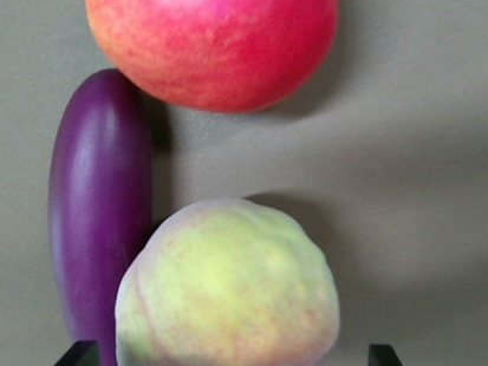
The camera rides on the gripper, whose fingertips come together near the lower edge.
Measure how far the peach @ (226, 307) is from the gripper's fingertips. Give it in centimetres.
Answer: Approx. 4.1 centimetres.
